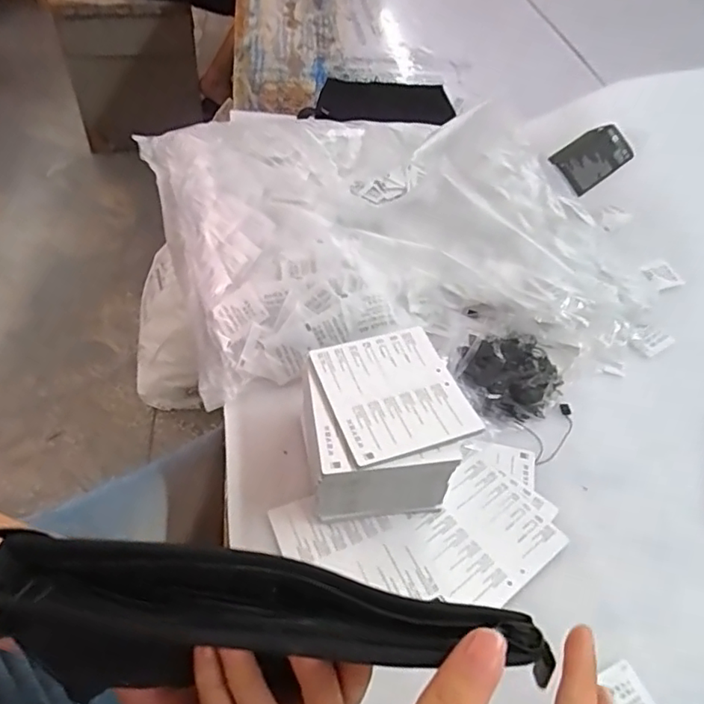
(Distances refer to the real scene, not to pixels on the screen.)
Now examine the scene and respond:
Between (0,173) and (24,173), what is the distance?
0.09 meters

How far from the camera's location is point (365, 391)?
0.40 metres

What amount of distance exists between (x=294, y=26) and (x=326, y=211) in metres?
0.63

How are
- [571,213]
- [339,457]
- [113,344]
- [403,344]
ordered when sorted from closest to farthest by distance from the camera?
[339,457]
[403,344]
[571,213]
[113,344]

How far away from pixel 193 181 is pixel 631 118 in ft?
2.21

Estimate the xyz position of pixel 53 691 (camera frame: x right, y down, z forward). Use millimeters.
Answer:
(-179, 203, 344)

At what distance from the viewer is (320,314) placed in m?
0.48

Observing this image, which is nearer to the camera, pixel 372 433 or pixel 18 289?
pixel 372 433

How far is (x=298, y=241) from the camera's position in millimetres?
508

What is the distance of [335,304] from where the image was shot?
479 millimetres

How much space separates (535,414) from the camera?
0.48 m

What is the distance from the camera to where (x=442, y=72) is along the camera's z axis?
3.178ft

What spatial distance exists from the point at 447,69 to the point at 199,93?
1302 millimetres

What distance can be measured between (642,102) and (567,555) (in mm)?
698

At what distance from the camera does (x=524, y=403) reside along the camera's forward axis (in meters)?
0.48

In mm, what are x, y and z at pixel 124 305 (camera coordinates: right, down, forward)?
(-607, -125, 1533)

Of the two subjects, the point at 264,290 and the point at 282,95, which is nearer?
the point at 264,290

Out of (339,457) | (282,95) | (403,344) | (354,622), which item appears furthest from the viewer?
(282,95)

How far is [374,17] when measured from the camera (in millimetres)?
1089

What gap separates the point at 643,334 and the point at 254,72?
0.67 meters

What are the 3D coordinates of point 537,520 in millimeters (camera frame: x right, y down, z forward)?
(134, 122, 415)

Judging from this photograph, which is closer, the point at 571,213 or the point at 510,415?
the point at 510,415

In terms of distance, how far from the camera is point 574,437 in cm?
47.6
